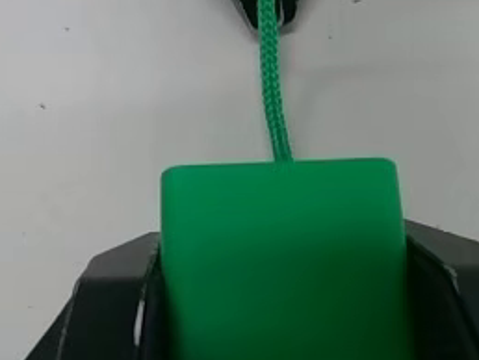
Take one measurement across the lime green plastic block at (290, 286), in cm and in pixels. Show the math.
Real size ≈ 2.6 cm
Edges: (168, 291), (404, 282)
Size in the image = √((404 − 168)² + (291 − 282)²) = 236 px
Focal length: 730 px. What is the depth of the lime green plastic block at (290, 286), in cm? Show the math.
Depth = focal length × real size / size in the image = 730 × 2.6 / 236 = 8.0 cm
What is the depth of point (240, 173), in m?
0.084
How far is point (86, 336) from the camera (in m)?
0.069
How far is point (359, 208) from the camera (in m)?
0.082
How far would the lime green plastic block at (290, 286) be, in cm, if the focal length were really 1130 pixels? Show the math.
Depth = focal length × real size / size in the image = 1130 × 2.6 / 236 = 12.4 cm
